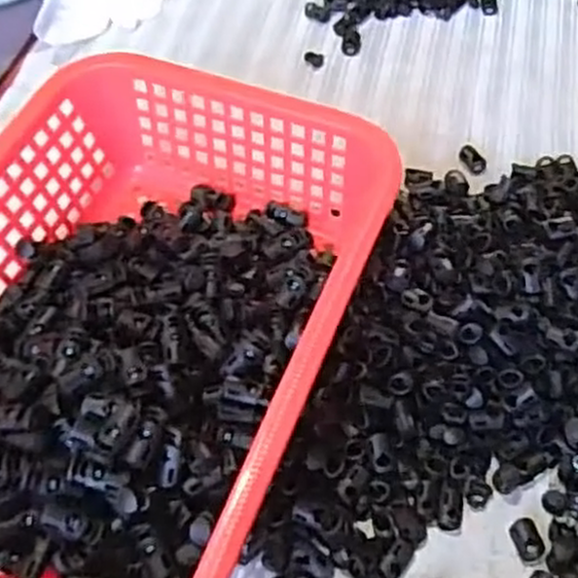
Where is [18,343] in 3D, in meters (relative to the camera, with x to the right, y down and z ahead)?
(-0.141, 0.027, 0.435)

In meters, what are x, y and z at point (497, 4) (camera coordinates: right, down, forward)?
(0.175, -0.238, 0.612)

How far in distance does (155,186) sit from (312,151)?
124mm

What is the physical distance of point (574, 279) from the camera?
0.432 metres

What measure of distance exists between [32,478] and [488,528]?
8.84 inches

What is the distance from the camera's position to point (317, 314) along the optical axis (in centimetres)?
37.7

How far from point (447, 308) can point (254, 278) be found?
0.113 metres

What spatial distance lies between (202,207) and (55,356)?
5.16 inches

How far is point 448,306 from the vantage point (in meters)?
0.434

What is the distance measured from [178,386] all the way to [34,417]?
0.067m

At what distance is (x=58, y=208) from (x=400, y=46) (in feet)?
0.947

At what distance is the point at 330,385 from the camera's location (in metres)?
0.415

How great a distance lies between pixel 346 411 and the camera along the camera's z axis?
407 millimetres

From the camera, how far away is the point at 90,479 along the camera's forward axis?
36.8 cm

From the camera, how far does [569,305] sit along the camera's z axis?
427mm

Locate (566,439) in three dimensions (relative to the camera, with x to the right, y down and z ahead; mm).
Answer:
(150, 81, 401)

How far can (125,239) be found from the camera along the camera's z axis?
0.480 metres

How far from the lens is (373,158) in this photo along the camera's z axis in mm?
416
